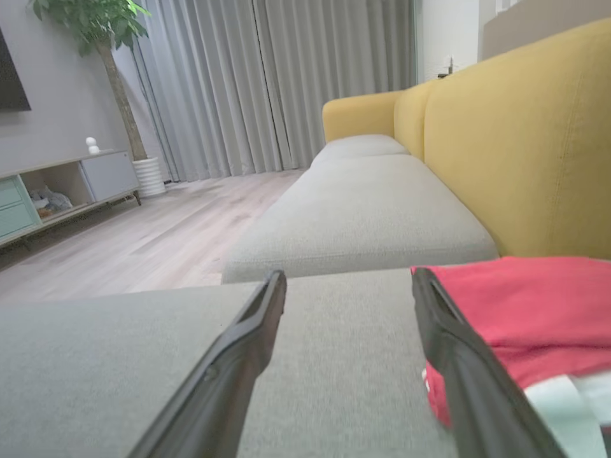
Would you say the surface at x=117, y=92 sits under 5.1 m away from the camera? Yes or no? yes
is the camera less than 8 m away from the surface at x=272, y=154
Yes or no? yes
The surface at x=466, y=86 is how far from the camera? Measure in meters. 0.87 m
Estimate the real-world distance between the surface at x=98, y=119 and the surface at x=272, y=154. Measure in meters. 1.63 m
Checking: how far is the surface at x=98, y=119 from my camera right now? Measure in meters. 3.10 m
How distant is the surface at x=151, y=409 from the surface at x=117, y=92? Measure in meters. 3.48 m
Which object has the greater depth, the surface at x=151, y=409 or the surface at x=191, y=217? the surface at x=191, y=217
